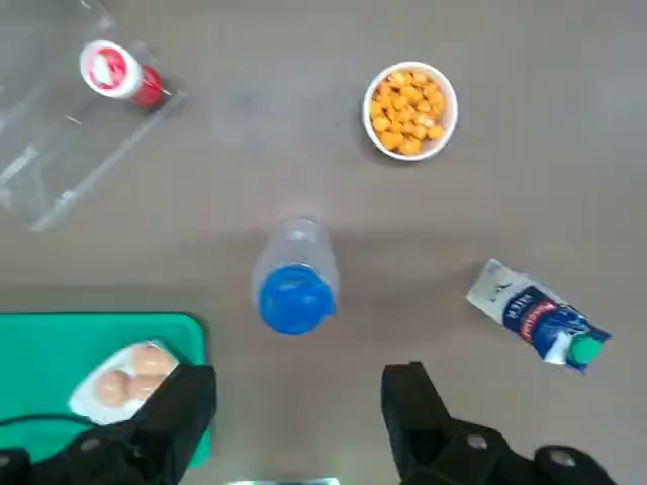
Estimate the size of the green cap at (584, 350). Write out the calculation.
True span ≈ 3.3 cm
Endpoints: (570, 345), (598, 355)
Span in the image = √((598 - 570)² + (355 - 345)²) = 30 px
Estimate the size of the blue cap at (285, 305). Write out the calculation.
True span ≈ 6.1 cm
Endpoints: (265, 322), (320, 278)
Span in the image = √((320 - 265)² + (322 - 278)²) = 70 px
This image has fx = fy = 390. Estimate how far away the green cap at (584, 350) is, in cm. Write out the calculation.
Distance from the camera = focal length × true span / span in the image = 390 × 3.3 / 30 = 42.9 cm
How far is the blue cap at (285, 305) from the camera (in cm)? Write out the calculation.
Distance from the camera = focal length × true span / span in the image = 390 × 6.1 / 70 = 34.0 cm
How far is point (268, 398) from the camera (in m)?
0.631
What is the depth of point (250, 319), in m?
0.601
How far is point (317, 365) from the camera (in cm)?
62.2
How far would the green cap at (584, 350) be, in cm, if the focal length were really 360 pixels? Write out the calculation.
Distance from the camera = focal length × true span / span in the image = 360 × 3.3 / 30 = 39.6 cm
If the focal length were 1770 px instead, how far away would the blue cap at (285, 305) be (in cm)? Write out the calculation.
Distance from the camera = focal length × true span / span in the image = 1770 × 6.1 / 70 = 154.2 cm
